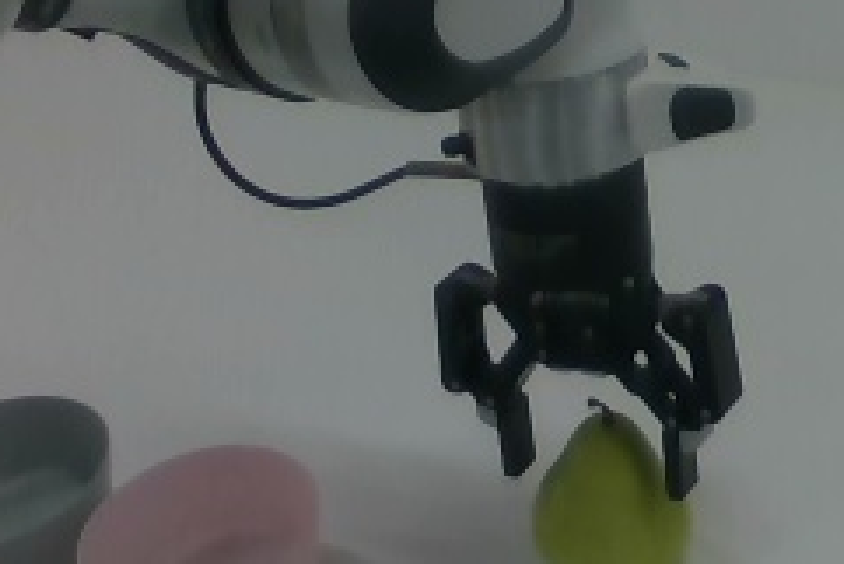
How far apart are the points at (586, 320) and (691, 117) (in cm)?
10.6
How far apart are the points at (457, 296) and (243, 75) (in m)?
0.171
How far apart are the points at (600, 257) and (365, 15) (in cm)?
18.5
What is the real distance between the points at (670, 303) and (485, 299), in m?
0.098
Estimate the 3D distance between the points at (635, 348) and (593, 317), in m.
0.024
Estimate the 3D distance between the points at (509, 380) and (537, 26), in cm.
21.4
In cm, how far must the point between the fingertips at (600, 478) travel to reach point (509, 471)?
4.5
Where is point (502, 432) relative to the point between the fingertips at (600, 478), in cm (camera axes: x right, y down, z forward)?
-4.7, -2.2, 0.0
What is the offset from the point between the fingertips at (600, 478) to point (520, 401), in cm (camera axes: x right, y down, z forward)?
-4.0, -3.6, 0.9
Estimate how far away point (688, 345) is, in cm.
95.8
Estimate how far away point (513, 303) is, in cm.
99.2
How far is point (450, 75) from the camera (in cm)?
83.5
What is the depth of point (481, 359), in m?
1.036
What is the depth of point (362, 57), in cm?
81.9
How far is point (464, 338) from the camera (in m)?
1.011
